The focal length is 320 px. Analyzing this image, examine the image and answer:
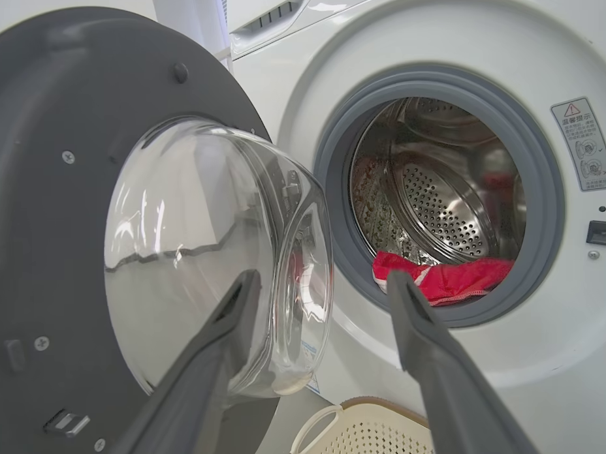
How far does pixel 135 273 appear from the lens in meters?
0.208

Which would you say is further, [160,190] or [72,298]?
[160,190]

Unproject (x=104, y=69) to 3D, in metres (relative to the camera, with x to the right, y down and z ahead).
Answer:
(-0.128, -0.101, 0.203)

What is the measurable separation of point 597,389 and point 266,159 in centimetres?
39.4

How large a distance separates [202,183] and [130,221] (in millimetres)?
59

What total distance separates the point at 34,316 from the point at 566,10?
40.1cm

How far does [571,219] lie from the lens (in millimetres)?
286

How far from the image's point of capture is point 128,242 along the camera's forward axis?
0.206m

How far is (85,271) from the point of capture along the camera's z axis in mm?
181

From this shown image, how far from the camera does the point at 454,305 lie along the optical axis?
16.61 inches

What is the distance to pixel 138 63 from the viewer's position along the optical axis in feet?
0.748

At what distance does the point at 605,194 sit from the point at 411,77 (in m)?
0.214

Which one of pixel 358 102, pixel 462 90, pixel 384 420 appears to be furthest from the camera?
pixel 384 420

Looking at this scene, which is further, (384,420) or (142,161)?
(384,420)

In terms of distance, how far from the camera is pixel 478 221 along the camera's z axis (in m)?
0.684

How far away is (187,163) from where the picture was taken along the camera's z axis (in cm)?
24.1

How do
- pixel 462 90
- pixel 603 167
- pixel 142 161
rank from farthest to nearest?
pixel 462 90
pixel 603 167
pixel 142 161

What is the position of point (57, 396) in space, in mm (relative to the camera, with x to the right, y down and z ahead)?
(-124, 86, 159)

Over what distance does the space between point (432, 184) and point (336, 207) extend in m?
0.333

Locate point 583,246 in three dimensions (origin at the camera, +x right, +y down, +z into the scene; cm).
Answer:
(26.2, 1.9, 28.5)

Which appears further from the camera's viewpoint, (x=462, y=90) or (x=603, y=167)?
(x=462, y=90)

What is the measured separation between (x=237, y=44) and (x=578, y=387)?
2.040 ft

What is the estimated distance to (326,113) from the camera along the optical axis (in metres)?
0.443
